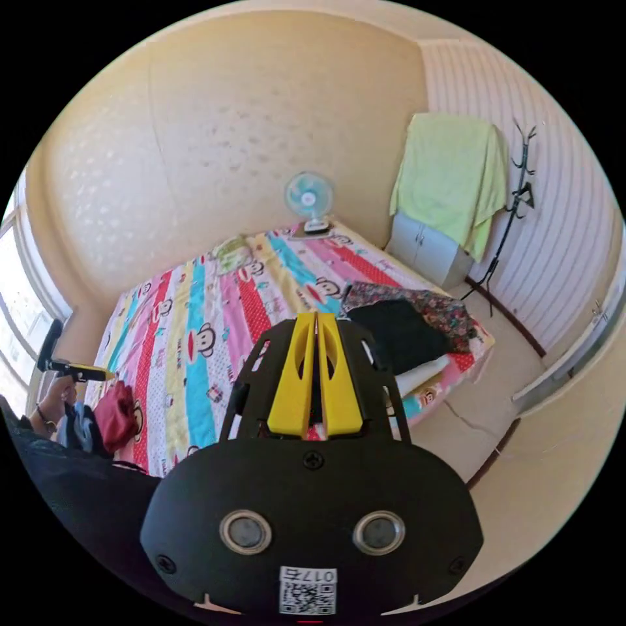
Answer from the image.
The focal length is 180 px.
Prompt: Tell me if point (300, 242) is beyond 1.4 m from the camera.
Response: No

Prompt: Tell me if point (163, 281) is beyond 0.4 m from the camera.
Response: Yes

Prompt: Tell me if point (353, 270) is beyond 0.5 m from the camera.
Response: Yes

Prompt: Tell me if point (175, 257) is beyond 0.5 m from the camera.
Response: Yes

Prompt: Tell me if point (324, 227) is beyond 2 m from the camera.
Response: No

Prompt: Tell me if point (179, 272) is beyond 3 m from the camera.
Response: No

